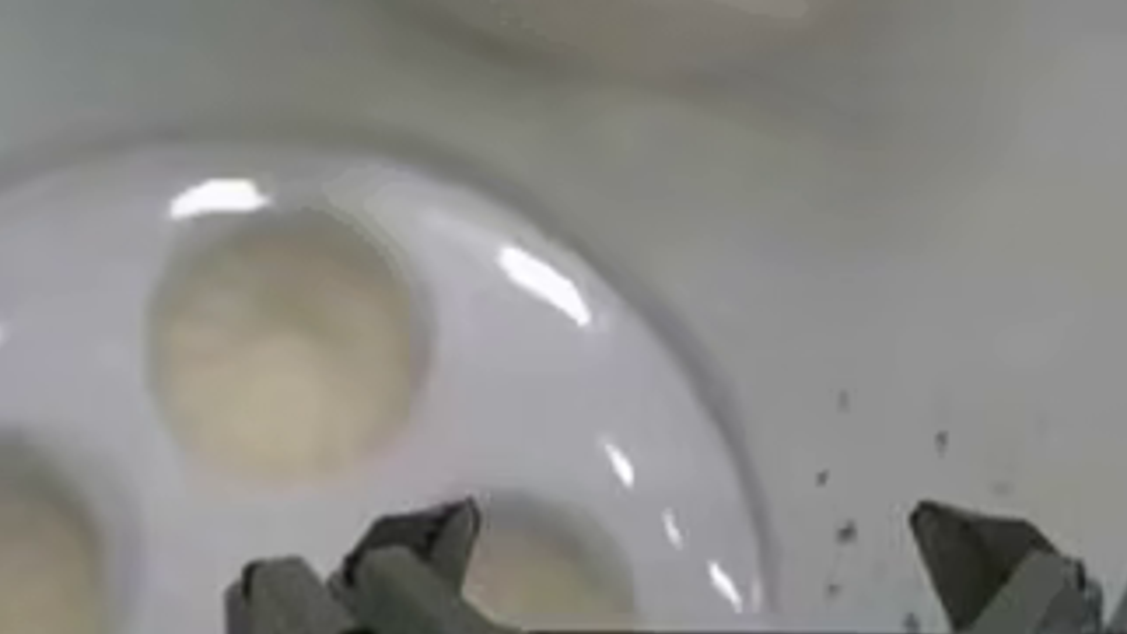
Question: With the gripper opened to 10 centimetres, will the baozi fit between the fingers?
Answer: Yep

